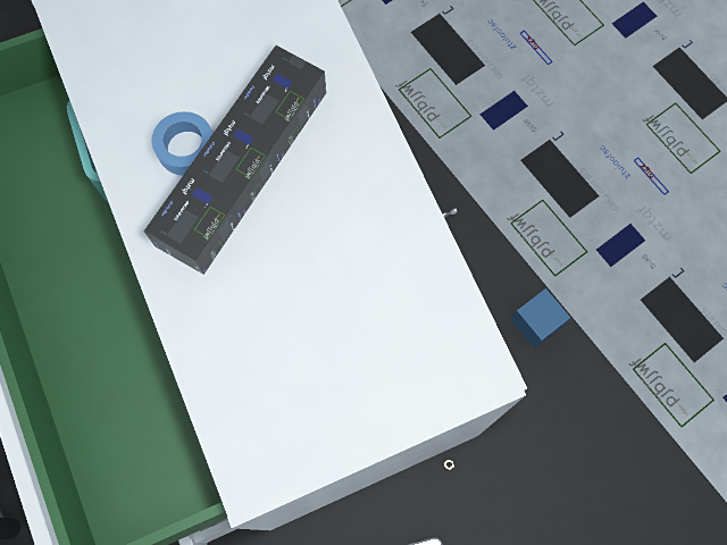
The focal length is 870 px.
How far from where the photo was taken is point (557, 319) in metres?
0.969

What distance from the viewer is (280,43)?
0.782m

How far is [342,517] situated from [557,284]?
2.942ft

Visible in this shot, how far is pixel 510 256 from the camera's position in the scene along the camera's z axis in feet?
3.399

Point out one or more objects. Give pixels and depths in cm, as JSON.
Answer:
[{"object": "box", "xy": [237, 160], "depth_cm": 70.5}, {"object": "cube", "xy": [540, 318], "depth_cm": 96.9}]

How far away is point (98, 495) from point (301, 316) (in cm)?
24.2

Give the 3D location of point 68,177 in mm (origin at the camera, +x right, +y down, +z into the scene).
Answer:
(-282, -91, 843)

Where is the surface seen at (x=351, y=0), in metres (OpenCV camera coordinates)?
(-0.026, -0.593, 1.895)

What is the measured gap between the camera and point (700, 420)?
1.631 m

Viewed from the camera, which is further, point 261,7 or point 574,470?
point 574,470

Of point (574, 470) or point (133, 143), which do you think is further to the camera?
point (574, 470)

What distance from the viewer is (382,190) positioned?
741 mm

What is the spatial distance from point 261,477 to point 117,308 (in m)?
0.235

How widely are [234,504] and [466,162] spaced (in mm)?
1229

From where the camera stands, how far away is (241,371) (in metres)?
0.695

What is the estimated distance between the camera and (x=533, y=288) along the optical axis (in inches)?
40.33

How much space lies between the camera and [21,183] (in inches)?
33.12
